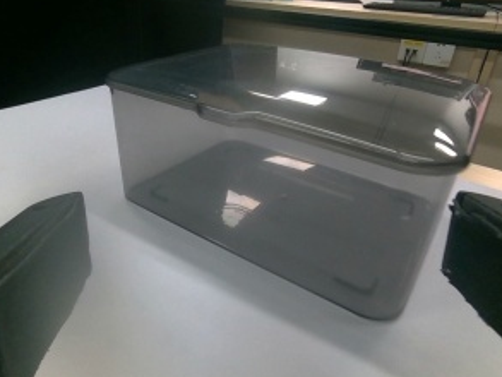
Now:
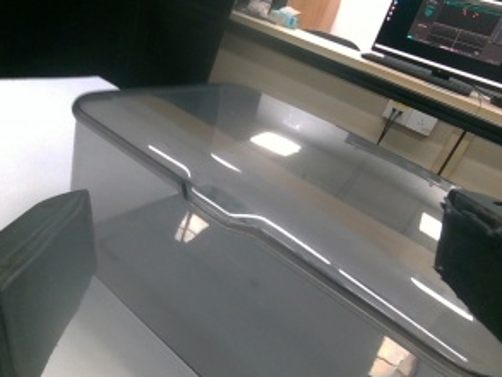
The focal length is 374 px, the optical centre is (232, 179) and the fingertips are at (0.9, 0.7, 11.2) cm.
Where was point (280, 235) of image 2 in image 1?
[277, 120]
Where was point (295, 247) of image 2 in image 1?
[292, 125]
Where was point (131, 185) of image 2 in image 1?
[173, 135]
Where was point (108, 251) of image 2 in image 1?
[159, 196]
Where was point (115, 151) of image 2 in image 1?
[144, 102]
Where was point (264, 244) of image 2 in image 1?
[265, 128]
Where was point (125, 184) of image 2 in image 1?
[167, 134]
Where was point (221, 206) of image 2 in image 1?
[227, 110]
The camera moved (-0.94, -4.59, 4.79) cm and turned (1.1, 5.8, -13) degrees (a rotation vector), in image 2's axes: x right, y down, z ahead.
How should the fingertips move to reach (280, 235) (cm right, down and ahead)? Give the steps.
Same point in image 1: (277, 120)
Lens distortion: small
Without the rotation = (277, 120) rotated by (-1.1, -5.8, 13) degrees = (250, 135)
Shift in y = 135 - 235 = -100 px
Pixels from centre = 135 - 179 = -44 px
Depth = (focal length * move down - pixels from centre * move ahead) / shift = (374 * (-4.59) - (-44) * 4.79) / (-100) = (-1716.66 - (-210.76)) / (-100) = -1505.9 / (-100) = 15.1 cm
Right of the camera = (x - centre x) * depth / focal length = (280 - 232) * 15.1 / 374 = 1.9 cm
Down from the camera = (y - centre y) * depth / focal length = (235 - 179) * 15.1 / 374 = 2.3 cm
From the fingertips = (right, down, depth) - fingertips = (1.9, 2.3, 15.1) - (0.9, 0.7, 11.2) = (1.0, 1.6, 3.9) cm
Would the fingertips close on that exact spot? no
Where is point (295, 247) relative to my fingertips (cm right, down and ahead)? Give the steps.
Same point in image 1: (292, 125)
Lens distortion: small
Without the rotation = (292, 125) rotated by (-1.1, -5.8, 13) degrees = (263, 143)
Shift in y = 143 - 247 = -104 px
Pixels from centre = 143 - 179 = -36 px
Depth = (focal length * move down - pixels from centre * move ahead) / shift = (374 * (-4.59) - (-36) * 4.79) / (-104) = (-1716.66 - (-172.44)) / (-104) = -1544.22 / (-104) = 14.8 cm
Right of the camera = (x - centre x) * depth / focal length = (295 - 232) * 14.8 / 374 = 2.5 cm
Down from the camera = (y - centre y) * depth / focal length = (247 - 179) * 14.8 / 374 = 2.7 cm
From the fingertips = (right, down, depth) - fingertips = (2.5, 2.7, 14.8) - (0.9, 0.7, 11.2) = (1.6, 2.0, 3.6) cm
Would the fingertips close on that exact spot? no
